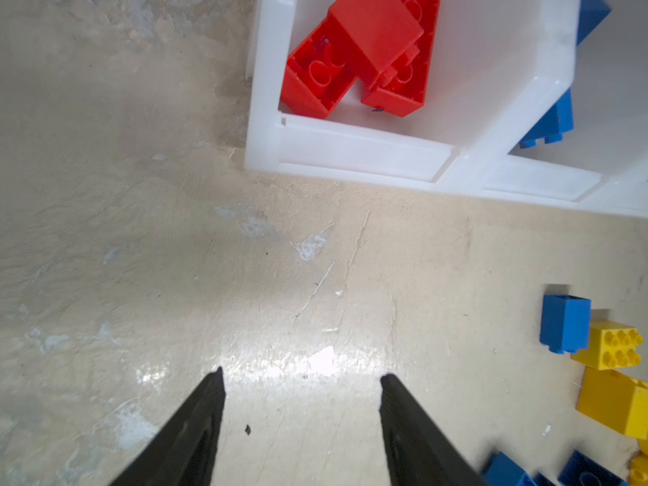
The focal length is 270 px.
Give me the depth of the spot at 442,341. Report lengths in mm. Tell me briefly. The distance from the camera to the spot at 442,341 is 207 millimetres.
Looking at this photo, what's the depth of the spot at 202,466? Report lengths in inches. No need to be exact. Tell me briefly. The range from the camera to the spot at 202,466 is 3 inches.
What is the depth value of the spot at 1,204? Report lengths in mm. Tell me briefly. In camera coordinates, the spot at 1,204 has a depth of 113 millimetres.
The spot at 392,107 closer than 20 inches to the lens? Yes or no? Yes
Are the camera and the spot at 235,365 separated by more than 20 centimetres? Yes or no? No
